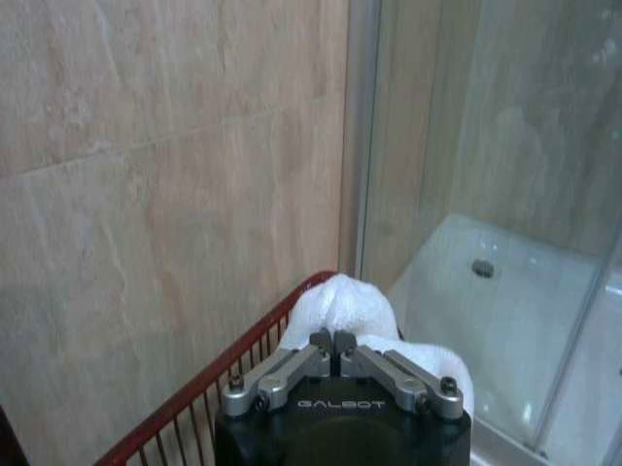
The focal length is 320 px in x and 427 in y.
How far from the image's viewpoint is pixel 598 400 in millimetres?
451

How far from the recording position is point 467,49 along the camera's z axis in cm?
42.2

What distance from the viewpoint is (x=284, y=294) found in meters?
0.516

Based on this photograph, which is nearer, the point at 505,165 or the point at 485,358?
the point at 505,165

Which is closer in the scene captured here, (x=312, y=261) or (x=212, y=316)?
(x=212, y=316)

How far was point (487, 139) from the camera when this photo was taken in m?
0.437

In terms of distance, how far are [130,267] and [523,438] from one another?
60.8cm

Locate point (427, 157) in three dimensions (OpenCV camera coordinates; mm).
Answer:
(172, -90, 490)

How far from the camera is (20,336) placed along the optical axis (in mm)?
257

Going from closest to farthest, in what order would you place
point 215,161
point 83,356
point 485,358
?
1. point 83,356
2. point 215,161
3. point 485,358

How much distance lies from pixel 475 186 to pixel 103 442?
52.6cm

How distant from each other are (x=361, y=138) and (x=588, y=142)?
0.297m

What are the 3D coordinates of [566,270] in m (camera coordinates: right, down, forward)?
(0.336, 0.036, 0.421)

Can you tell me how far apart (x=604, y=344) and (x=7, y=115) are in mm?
665

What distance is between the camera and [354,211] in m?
0.572

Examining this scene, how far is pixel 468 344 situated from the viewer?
528mm

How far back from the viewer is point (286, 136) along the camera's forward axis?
1.444 feet
